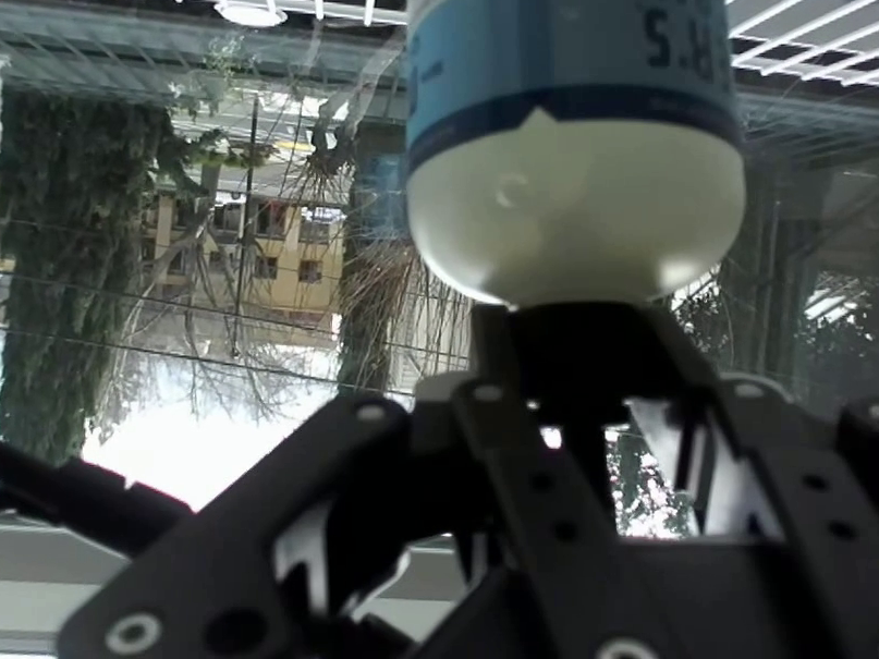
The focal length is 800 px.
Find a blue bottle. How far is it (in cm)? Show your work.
Pixel: (568, 16)
Endpoints: (407, 91), (733, 91)
Apparent size = 733 − 407 = 326 px
Actual size ≈ 6.2 cm
Depth = focal length × actual size / apparent size = 800 × 6.2 / 326 = 15.2 cm
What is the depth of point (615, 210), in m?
0.140
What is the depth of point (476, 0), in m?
0.147
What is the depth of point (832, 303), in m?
0.540
